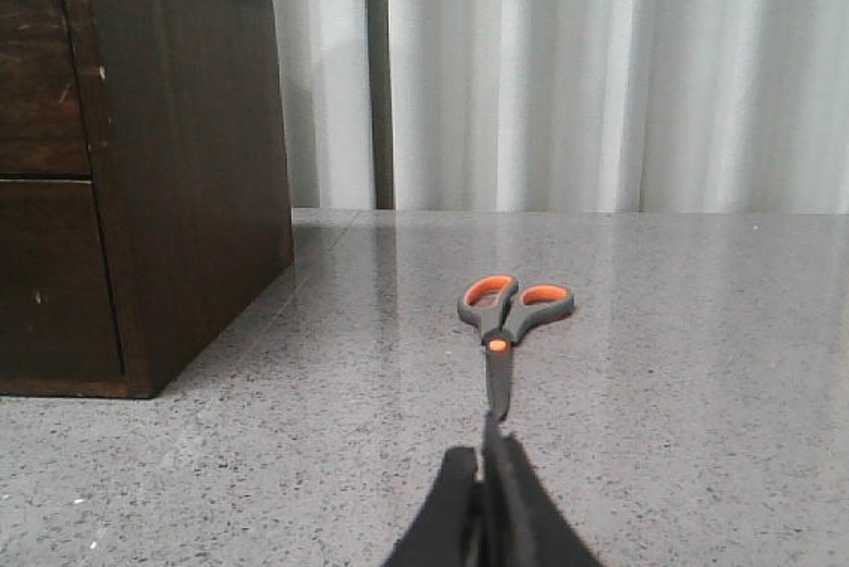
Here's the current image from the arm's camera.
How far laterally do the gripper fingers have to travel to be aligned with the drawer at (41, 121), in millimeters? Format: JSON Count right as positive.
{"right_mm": -196}
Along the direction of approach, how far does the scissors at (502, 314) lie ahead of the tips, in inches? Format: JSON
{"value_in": 13.9}
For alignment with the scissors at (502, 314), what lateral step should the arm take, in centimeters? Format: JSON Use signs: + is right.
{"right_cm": 1.4}
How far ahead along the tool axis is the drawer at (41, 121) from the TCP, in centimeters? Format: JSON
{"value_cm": 23.6}
